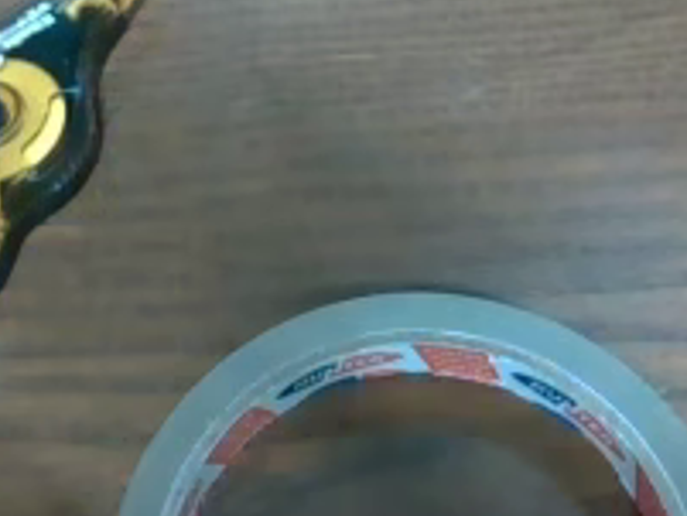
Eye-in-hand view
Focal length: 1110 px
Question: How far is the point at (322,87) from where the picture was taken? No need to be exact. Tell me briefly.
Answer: That's 22 cm.

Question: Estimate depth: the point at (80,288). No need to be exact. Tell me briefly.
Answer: 20 cm or so.

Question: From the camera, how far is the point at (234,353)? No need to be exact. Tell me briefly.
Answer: Estimated at 18 cm.

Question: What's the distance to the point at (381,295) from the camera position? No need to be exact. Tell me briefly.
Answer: About 19 cm from the camera.

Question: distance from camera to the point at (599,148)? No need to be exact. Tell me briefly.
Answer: 21 cm, roughly.

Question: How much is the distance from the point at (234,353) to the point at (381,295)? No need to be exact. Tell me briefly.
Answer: The distance is about 3 cm.

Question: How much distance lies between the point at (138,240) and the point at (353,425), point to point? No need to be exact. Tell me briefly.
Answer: ~5 cm

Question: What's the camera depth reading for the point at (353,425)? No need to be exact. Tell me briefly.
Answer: 19 cm or so.

